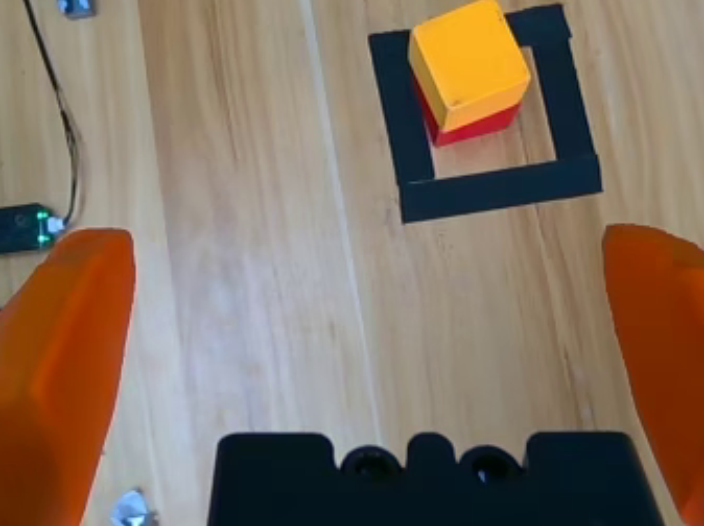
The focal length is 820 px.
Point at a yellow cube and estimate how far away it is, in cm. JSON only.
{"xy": [466, 57], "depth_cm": 34.4}
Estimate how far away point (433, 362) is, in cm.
40.3
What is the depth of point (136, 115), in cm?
43.0
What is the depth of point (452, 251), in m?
0.411
